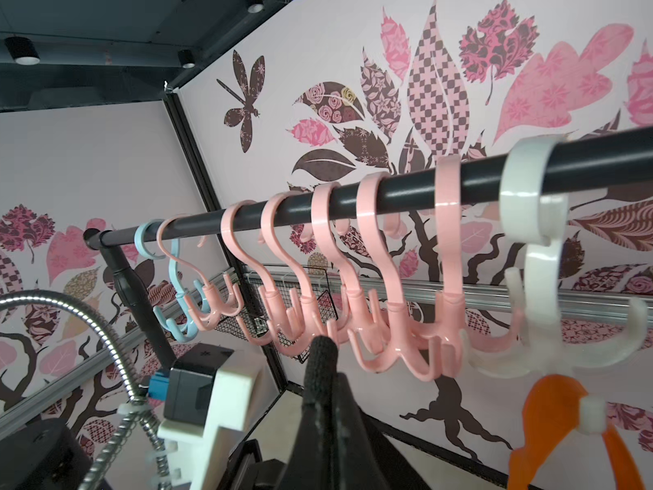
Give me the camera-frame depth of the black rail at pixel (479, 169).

11.6 cm or so.

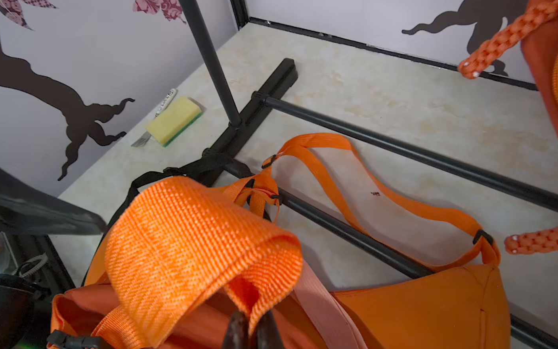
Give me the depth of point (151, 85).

67.6 cm or so.

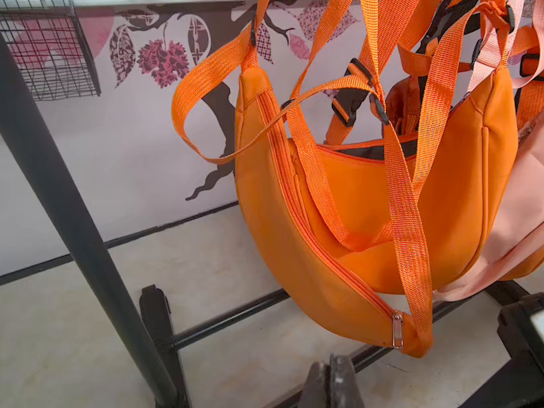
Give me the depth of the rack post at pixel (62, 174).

23.7 cm or so.

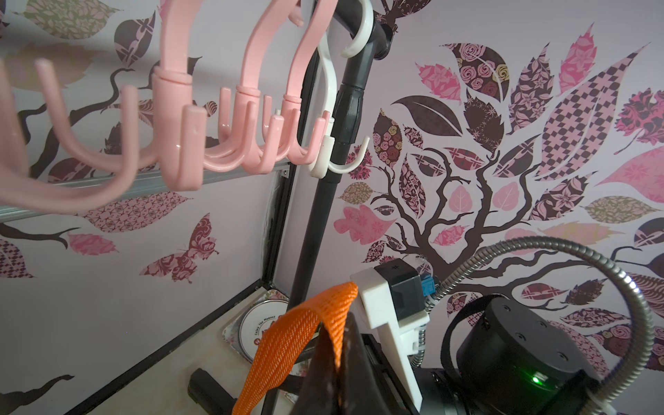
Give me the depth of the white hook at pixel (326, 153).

20.4 cm or so.

